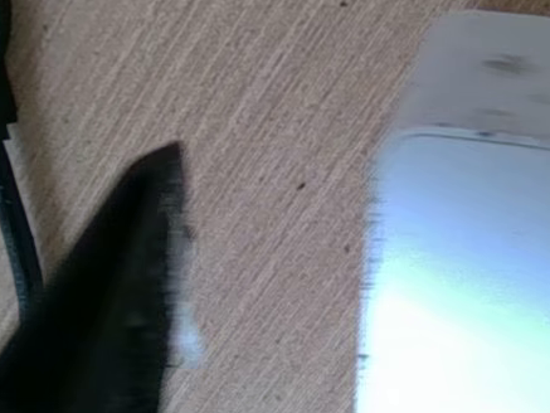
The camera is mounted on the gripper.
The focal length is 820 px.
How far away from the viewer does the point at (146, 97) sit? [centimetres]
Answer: about 15.1 centimetres
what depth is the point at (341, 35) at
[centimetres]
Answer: about 13.9 centimetres
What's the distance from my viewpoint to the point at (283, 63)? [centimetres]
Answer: about 14.2 centimetres
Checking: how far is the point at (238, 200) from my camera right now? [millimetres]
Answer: about 150 millimetres
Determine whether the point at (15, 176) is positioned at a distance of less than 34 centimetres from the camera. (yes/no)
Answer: yes
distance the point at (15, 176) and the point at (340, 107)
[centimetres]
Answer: about 6.7 centimetres
